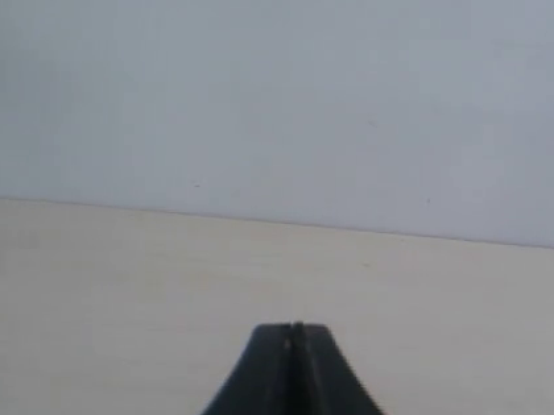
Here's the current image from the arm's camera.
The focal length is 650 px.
From the lens, the spot at x=292, y=88 is about 0.63 metres away.
Measured from the camera, the spot at x=404, y=100 is 0.63 metres away.
When the spot at x=401, y=389 and the spot at x=38, y=287 are compared by distance to the camera, the closer is the spot at x=401, y=389.
